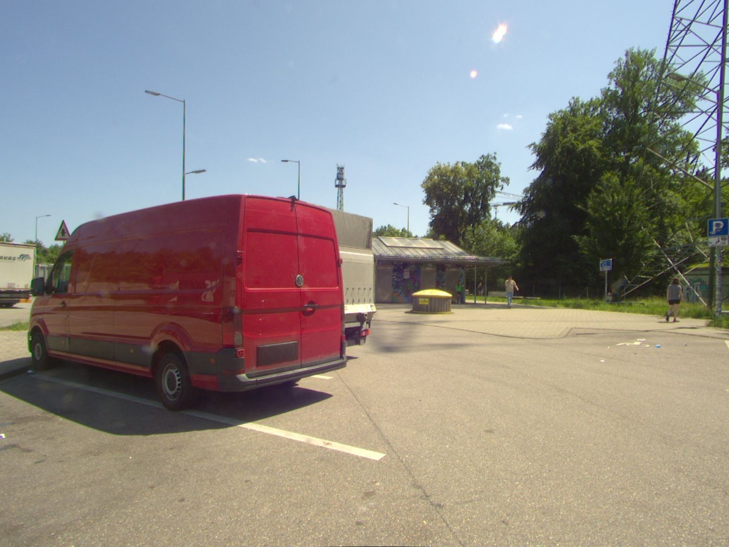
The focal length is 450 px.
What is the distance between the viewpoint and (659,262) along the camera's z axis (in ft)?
153

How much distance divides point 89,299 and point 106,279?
1.86 ft

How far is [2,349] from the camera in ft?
31.8

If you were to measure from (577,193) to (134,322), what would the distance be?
5425 centimetres

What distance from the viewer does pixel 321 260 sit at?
19.3 ft

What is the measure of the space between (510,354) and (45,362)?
905 centimetres

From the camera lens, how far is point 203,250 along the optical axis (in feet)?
17.3

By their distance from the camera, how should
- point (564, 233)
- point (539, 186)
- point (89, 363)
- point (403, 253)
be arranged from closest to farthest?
point (89, 363)
point (403, 253)
point (564, 233)
point (539, 186)

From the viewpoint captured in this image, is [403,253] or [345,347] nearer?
[345,347]

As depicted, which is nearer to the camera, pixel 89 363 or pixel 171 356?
pixel 171 356

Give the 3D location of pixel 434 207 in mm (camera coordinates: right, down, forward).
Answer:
(10710, -9688, 68285)

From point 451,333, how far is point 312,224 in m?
9.22

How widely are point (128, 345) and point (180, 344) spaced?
1252 mm

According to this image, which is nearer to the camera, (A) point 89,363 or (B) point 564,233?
(A) point 89,363

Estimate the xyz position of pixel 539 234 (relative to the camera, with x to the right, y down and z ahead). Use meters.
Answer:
(19.63, -4.22, 49.96)

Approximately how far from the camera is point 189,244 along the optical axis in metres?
5.47

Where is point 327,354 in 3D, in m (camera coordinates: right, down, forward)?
(-0.49, 1.03, 5.89)

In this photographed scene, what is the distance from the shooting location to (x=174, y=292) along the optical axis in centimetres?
549

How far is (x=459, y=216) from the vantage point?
6587 cm

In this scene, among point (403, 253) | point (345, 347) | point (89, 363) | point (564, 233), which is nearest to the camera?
point (345, 347)

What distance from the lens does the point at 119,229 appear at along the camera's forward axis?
6.65 meters

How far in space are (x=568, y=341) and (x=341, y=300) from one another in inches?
328

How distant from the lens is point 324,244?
6021 millimetres
